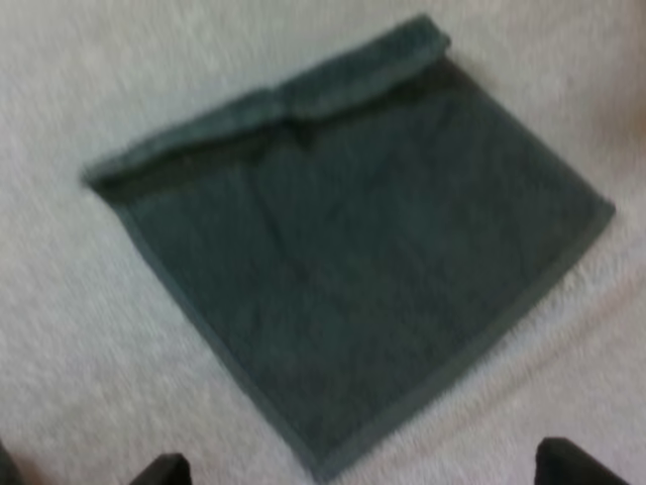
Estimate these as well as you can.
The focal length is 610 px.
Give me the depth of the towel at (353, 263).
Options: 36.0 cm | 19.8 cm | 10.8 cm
36.0 cm
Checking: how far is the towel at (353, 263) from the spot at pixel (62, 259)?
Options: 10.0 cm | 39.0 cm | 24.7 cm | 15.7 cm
15.7 cm
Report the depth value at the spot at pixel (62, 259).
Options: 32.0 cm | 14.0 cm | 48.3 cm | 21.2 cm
32.0 cm
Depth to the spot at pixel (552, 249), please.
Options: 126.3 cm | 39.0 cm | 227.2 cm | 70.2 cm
39.0 cm
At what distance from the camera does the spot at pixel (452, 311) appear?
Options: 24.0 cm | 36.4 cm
36.4 cm
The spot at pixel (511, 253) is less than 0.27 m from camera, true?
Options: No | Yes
No
